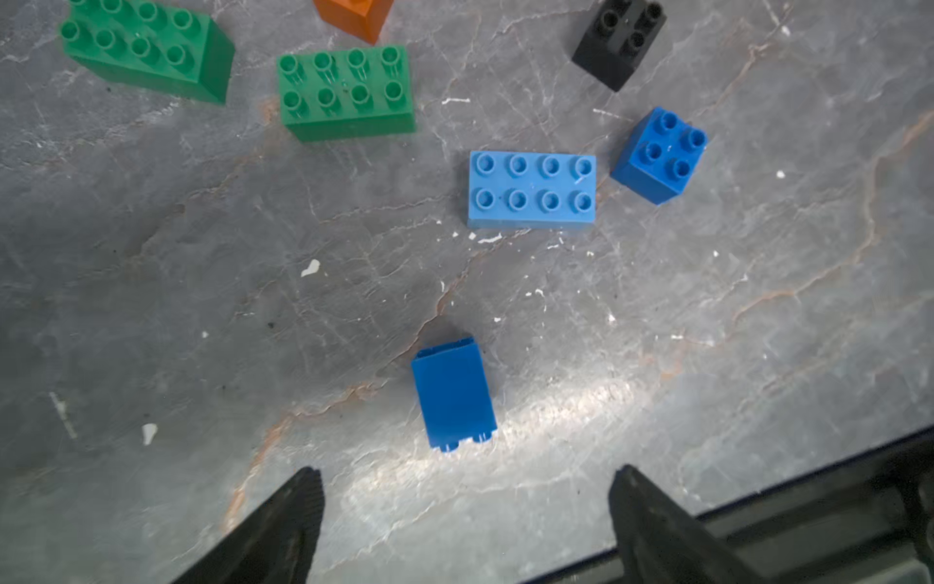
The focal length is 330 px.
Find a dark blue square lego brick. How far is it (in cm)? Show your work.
Pixel: (452, 388)
Endpoints: (420, 403), (487, 387)
Apparent size = sqrt((487 - 420)^2 + (403 - 387)^2) = 69 px
Actual size: about 3.1 cm
Distance from the camera = focal length * actual size / apparent size = 330 * 3.1 / 69 = 14.8 cm
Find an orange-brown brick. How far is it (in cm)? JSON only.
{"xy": [355, 19], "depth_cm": 16.4}
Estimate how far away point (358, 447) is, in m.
0.176
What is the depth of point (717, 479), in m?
0.184
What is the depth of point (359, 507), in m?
0.176
